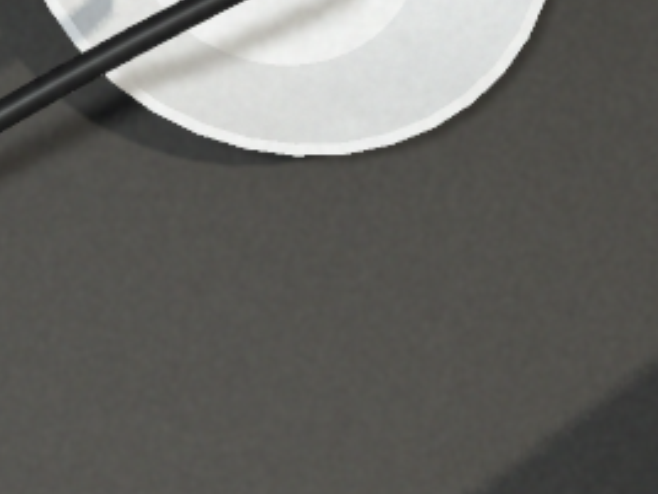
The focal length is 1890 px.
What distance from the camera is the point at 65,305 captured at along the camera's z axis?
0.47m

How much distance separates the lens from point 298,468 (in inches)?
18.67

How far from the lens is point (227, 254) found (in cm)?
48.7

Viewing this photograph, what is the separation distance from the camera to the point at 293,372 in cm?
48.1
